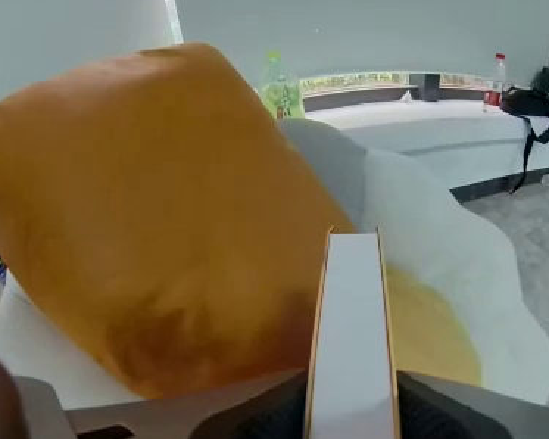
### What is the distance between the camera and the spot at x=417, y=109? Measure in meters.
Estimated at 0.619 m.

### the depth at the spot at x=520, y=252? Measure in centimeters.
44.0 cm.

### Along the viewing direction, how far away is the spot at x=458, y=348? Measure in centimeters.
That's 21.0 cm.

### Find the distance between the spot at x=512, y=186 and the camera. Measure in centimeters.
65.4 cm or so.

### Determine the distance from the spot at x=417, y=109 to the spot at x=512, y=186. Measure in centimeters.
Just about 63.7 cm.

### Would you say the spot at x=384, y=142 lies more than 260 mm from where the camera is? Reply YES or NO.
YES.

